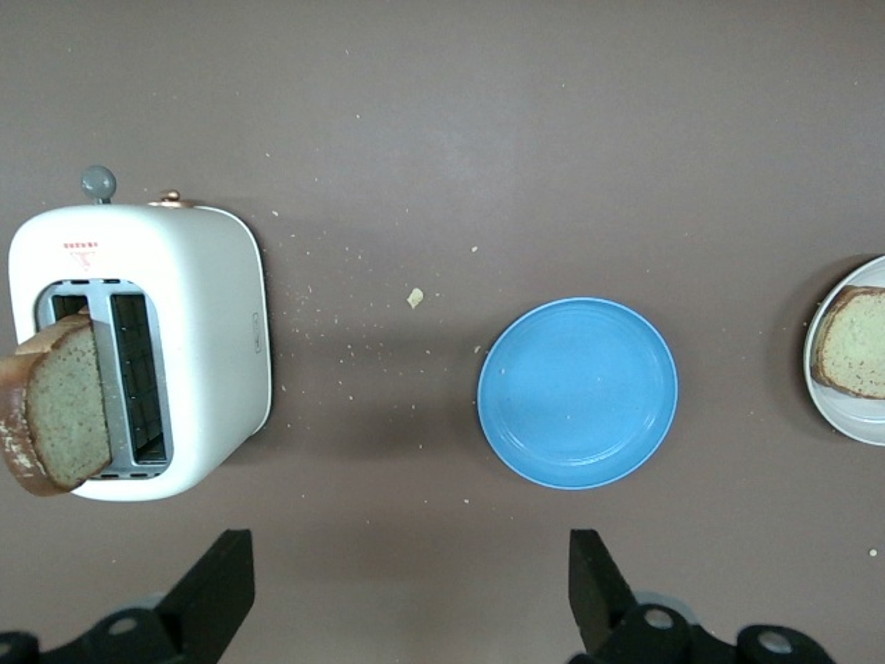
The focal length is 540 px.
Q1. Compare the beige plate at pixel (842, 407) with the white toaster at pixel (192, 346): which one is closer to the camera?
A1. The white toaster

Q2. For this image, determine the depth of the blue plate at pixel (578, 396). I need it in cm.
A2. 55.1 centimetres

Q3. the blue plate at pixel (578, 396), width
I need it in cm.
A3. 20.0 centimetres

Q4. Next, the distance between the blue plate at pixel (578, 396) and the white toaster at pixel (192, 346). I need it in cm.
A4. 36.3 centimetres

